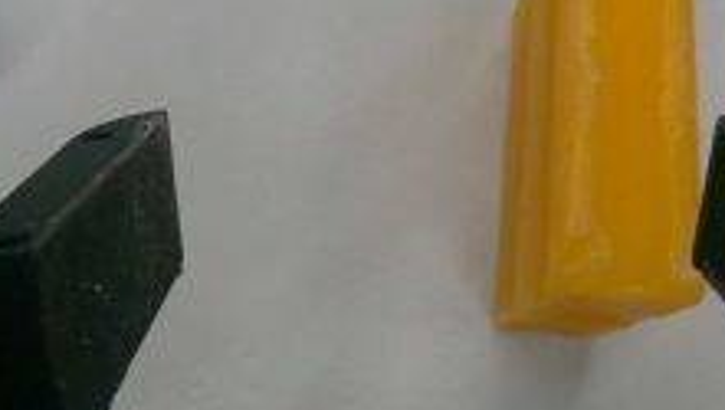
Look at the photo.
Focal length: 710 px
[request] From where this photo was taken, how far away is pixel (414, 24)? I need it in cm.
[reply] 22.6
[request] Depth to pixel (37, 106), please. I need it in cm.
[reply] 22.0
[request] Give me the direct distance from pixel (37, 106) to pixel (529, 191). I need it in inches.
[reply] 5.9
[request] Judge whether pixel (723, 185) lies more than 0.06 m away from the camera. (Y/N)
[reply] Y
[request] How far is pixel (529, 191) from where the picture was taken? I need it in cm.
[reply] 16.7
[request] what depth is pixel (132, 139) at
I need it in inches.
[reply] 3.8
